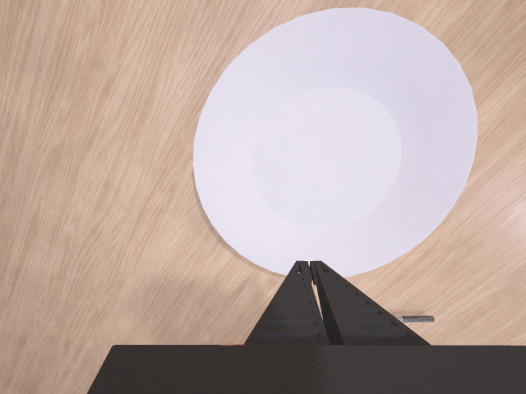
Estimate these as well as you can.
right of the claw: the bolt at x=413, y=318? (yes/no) yes
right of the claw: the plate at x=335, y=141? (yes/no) yes
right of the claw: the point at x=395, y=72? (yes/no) yes
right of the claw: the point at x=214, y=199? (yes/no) no
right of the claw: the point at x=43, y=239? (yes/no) no
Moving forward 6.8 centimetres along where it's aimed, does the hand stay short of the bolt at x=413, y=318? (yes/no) yes
